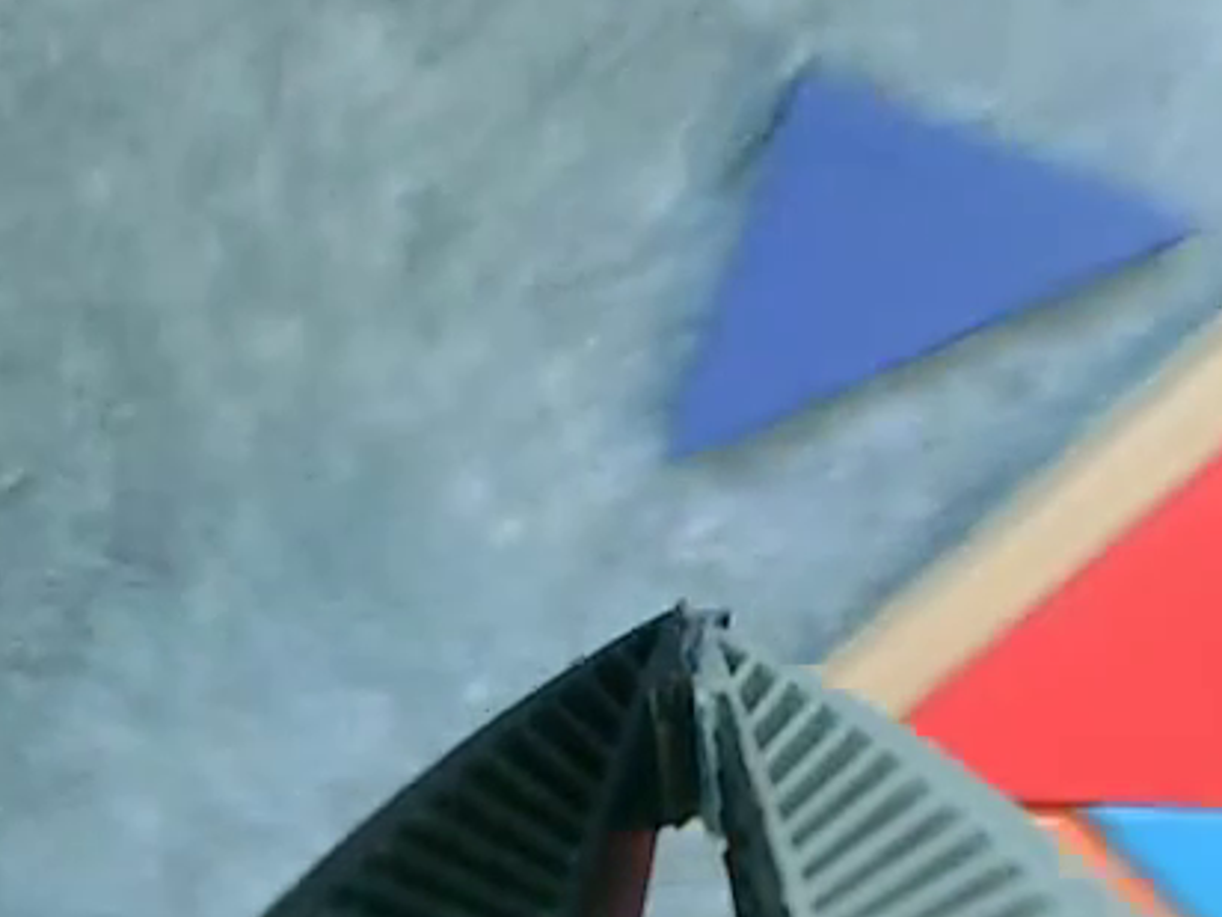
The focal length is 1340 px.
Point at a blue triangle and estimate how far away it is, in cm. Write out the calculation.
Location: (879, 244)
Edge pixels: (810, 68), (934, 350)
Span in pixels = √((934 - 810)² + (350 - 68)²) = 308 px
True span ≈ 3.6 cm
Depth = focal length × true span / span in pixels = 1340 × 3.6 / 308 = 15.7 cm
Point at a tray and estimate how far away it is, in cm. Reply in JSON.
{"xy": [1220, 375], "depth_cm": 15.0}
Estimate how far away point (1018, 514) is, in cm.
16.1
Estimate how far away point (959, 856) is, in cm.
9.2
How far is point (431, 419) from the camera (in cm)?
16.8
